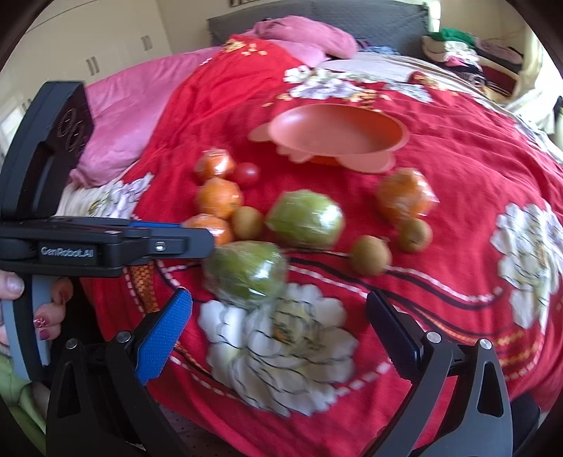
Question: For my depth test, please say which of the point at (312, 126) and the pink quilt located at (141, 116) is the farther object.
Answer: pink quilt located at (141, 116)

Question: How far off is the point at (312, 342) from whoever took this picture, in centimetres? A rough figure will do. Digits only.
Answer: 11

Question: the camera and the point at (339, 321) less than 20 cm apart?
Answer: Yep

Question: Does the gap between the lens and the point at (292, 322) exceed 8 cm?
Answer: Yep

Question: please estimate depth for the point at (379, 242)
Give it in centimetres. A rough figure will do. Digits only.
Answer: 12

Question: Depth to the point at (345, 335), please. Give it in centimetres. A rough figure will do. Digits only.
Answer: 11

